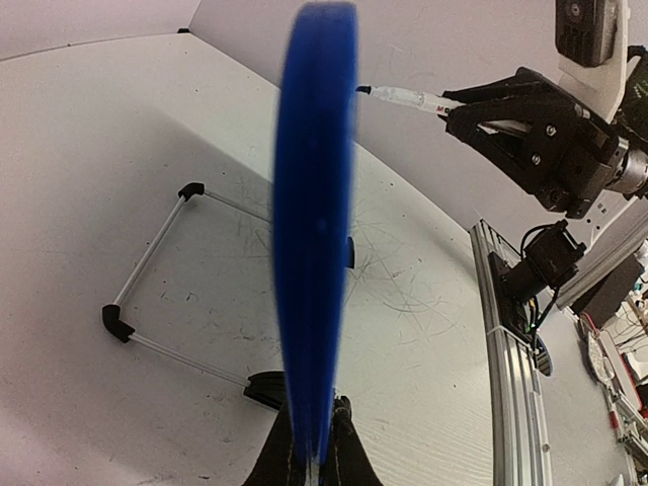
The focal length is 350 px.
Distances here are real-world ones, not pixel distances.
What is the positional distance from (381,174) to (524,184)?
40.0cm

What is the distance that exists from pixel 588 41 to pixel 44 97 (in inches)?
18.13

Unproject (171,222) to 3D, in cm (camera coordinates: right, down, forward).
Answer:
(-11.7, -1.2, 26.5)

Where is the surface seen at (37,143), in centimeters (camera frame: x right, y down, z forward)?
(-24.7, -8.3, 23.0)

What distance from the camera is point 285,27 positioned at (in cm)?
58.3

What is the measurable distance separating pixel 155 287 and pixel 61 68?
32.8 centimetres

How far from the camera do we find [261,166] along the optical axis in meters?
0.391

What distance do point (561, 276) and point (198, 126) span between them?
53.5 centimetres

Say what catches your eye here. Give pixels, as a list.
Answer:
- blue band (315, 243)
- wire stand (150, 252)

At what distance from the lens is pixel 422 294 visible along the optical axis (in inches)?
15.53

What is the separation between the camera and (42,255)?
0.590ft

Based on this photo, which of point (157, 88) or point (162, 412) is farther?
point (157, 88)

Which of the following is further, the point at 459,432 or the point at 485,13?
the point at 485,13

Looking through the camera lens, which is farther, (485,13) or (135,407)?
(485,13)

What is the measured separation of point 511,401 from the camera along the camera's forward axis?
1.063 feet

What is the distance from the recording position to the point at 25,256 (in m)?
0.171

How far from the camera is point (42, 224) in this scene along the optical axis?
19.3cm

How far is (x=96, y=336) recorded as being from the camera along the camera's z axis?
172 millimetres
